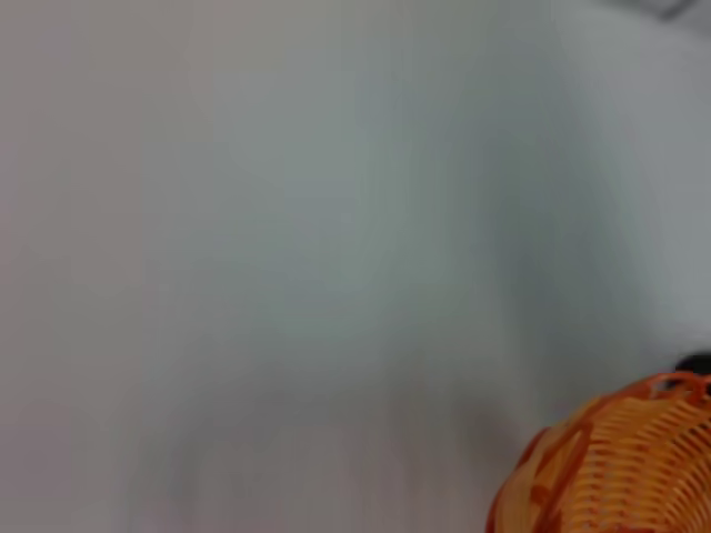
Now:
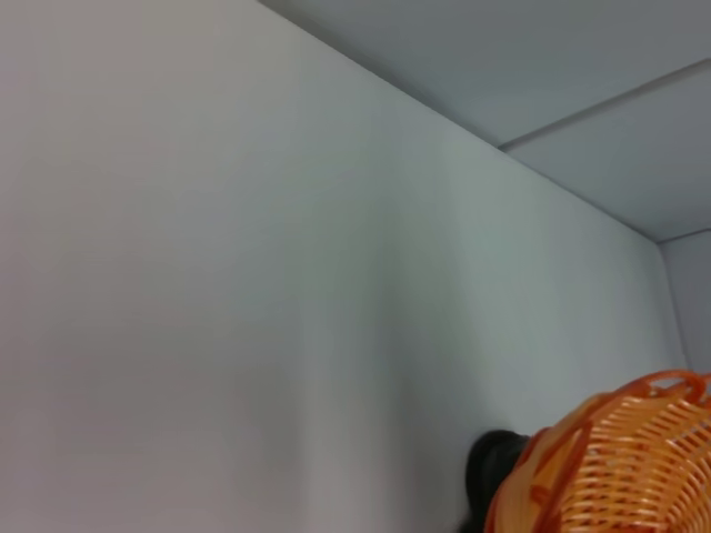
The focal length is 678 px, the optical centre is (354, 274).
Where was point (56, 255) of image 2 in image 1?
[185, 266]
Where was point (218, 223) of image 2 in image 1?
[338, 199]
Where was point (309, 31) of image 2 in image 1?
out of view
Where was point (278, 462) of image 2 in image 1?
[442, 433]
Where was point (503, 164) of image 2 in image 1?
[657, 57]
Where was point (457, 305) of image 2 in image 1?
[622, 232]
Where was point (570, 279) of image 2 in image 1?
out of view
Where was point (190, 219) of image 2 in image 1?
[309, 201]
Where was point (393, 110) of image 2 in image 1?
[513, 28]
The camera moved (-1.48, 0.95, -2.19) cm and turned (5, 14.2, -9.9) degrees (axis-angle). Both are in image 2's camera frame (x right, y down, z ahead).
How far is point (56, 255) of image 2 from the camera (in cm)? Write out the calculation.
Same point in image 1: (185, 266)
Lens distortion: small
Corrected for the turn = (185, 266) rotated by (-5, -14.2, 9.9) degrees = (-10, 280)
Shift in x = -10 − 56 = -66 px
Pixels from centre = -10 − 354 = -364 px
Depth = (focal length × move right − pixels from centre × move ahead) ÷ shift = (678 × (-1.48) − (-364) × (-2.19)) ÷ (-66) = (-1003.44 − 797.16) ÷ (-66) = -1800.6 ÷ (-66) = 27.3 cm
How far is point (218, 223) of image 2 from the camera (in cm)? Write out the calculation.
Same point in image 1: (338, 199)
Lens distortion: small
Corrected for the turn = (338, 199) rotated by (-5, -14.2, 9.9) degrees = (175, 240)
Shift in x = 175 − 218 = -43 px
Pixels from centre = 175 − 354 = -179 px
Depth = (focal length × move right − pixels from centre × move ahead) ÷ shift = (678 × (-1.48) − (-179) × (-2.19)) ÷ (-43) = (-1003.44 − 392.01) ÷ (-43) = -1395.45 ÷ (-43) = 32.5 cm
